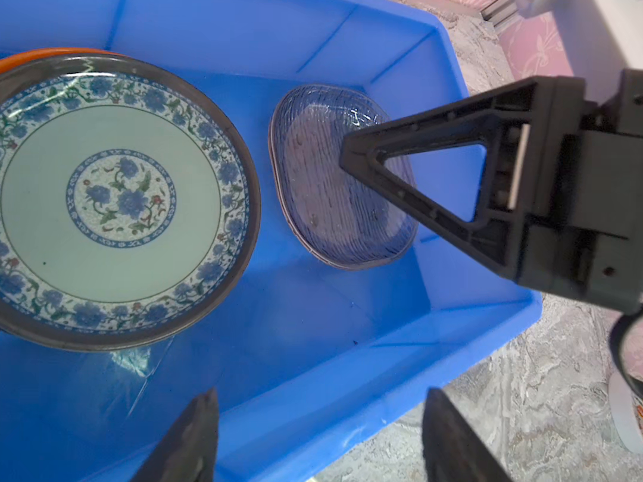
Suppose a toy car drives from the blue-patterned plate near 93,209 straight to the photo's right side. Does it have to cross the middle of the photo? Return JSON.
Answer:
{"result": "yes"}
Cutting the print down the middle and keeping only the right piece, would you still have most of the blue-patterned plate near 93,209? Return JSON.
Answer:
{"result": "no"}
